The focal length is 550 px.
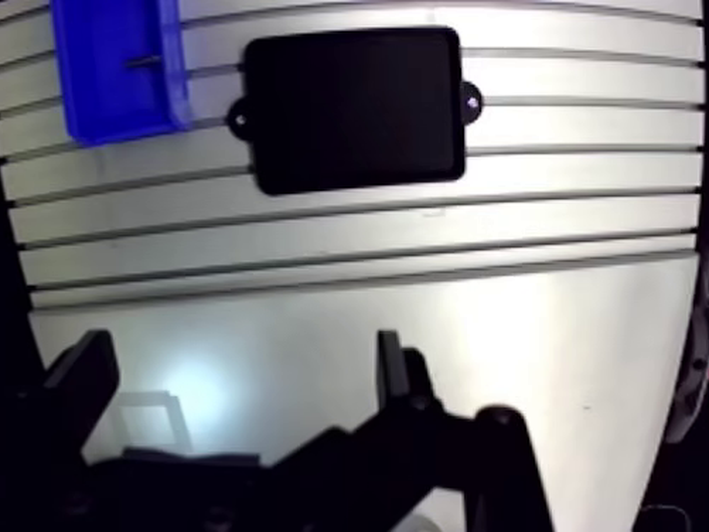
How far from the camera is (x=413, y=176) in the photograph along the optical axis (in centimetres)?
51.8

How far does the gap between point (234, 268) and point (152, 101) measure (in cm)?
19.1

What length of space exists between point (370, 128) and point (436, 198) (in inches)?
3.92

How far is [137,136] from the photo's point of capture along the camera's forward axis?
494mm

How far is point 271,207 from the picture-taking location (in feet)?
1.737

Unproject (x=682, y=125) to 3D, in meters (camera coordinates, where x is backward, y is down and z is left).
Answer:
(-0.523, -0.163, -0.376)

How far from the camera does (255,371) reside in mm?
576

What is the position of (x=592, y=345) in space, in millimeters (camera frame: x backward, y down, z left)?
(-595, 93, -282)

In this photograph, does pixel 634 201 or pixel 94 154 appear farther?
pixel 634 201

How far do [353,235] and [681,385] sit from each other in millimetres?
495

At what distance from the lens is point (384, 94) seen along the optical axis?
0.492m

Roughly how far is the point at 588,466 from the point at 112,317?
634mm

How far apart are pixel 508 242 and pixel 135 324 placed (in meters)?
0.409

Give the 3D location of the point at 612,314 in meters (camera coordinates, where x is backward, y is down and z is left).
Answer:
(-0.583, 0.055, -0.302)

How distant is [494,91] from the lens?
0.503 meters

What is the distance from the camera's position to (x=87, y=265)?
535 millimetres

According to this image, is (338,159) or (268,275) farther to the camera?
(268,275)

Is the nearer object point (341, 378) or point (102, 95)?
point (102, 95)

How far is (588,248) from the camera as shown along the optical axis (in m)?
0.567

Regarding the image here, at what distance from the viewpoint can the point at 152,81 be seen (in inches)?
18.71

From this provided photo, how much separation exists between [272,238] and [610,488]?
59.5 centimetres
